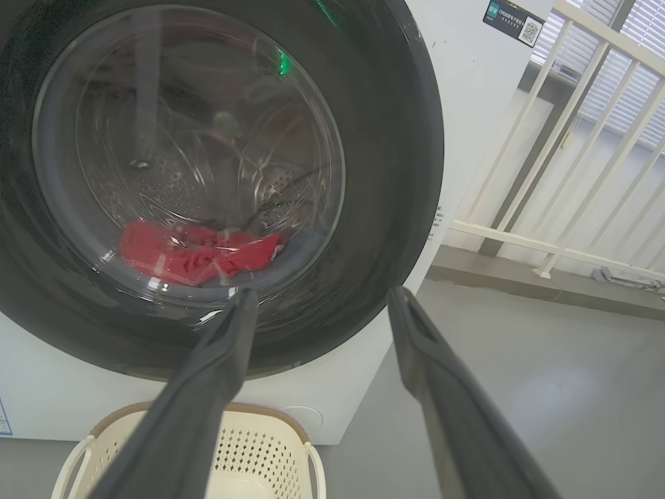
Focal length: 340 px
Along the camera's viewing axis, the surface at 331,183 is 38.1 centimetres out.
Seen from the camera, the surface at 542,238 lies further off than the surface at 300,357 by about 130.9 centimetres.
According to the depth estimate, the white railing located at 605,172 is 154.6 centimetres from the camera.
